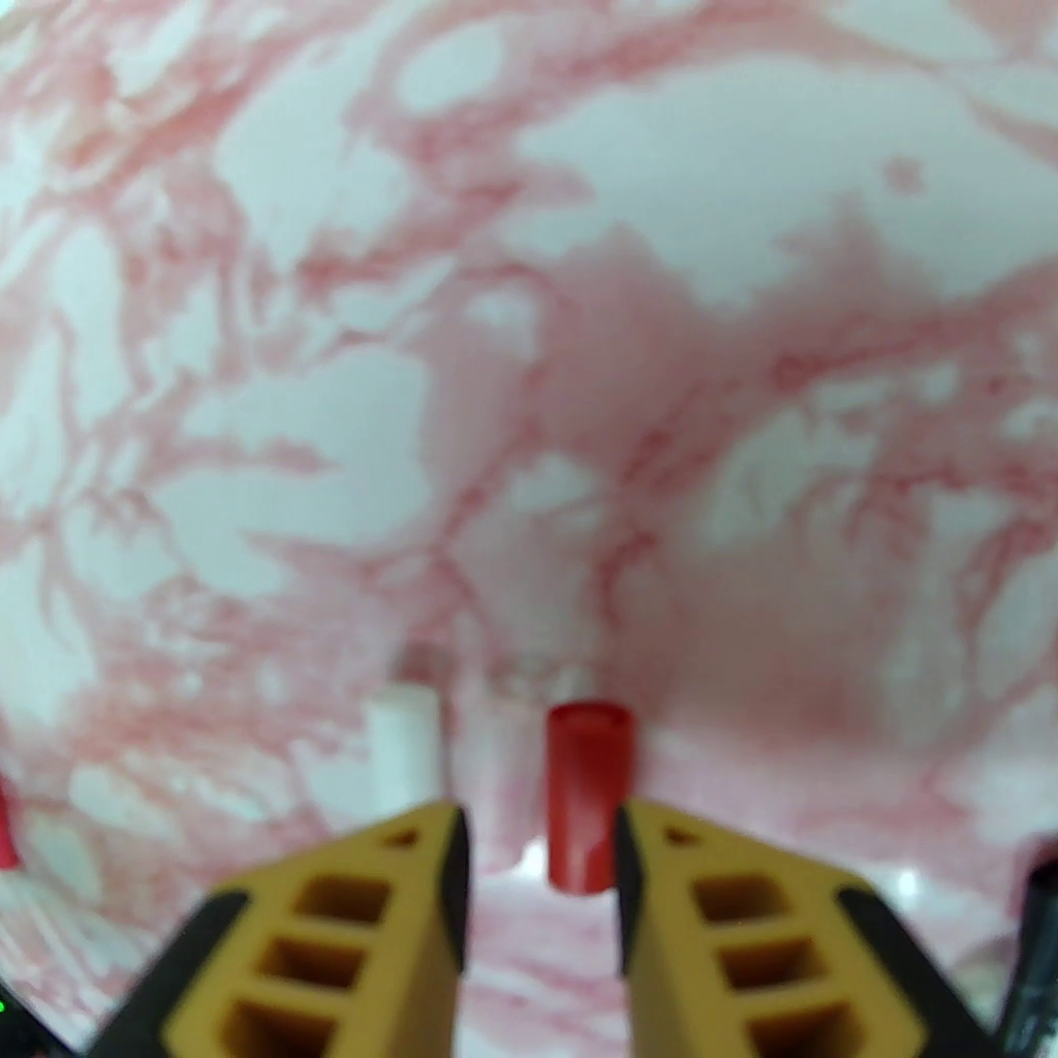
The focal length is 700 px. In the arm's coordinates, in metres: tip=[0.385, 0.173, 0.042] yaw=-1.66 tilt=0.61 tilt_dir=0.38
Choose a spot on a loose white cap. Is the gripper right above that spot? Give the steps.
Loose white cap: at (406, 745)
Spot straight below the gripper: (599, 783)
Offset right in the image ≈ -0.039 m
Offset up in the image ≈ 0.003 m
Image right, in the arm's axes = (cos(yaw), sin(yaw)) = (cos(-1.66), sin(-1.66)) = (-0.089, -0.996)
Image up, in the arm's axes = (-sin(yaw), cos(yaw)) = (0.996, -0.089)
Move = offset right × image right + offset up × image up = -0.039 × (-0.089, -0.996) + 0.003 × (0.996, -0.089) = (0.006, 0.039) m
New position = tip + move = (0.385, 0.173) + (0.006, 0.039) = (0.391, 0.212) m
Length of the move = √(0.006² + 0.039²) = 0.039 m
Lined up (within 0.02 m)? 0.039 ≥ 0.02, so no
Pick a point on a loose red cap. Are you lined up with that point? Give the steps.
Loose red cap: at (588, 795)
Spot straight below the gripper: (599, 783)
Offset right in the image ≈ -0.003 m
Offset up in the image ≈ -0.002 m
Image right, in the arm's axes = (cos(yaw), sin(yaw)) = (cos(-1.66), sin(-1.66)) = (-0.089, -0.996)
Image up, in the arm's axes = (-sin(yaw), cos(yaw)) = (0.996, -0.089)
Move = offset right × image right + offset up × image up = -0.003 × (-0.089, -0.996) + (-0.002) × (0.996, -0.089) = (-0.002, 0.003) m
New position = tip + move = (0.385, 0.173) + (-0.002, 0.003) = (0.383, 0.176) m
Length of the move = √((-0.002)² + 0.003²) = 0.004 m
Lined up (within 0.02 m)? 0.004 < 0.02, so yes
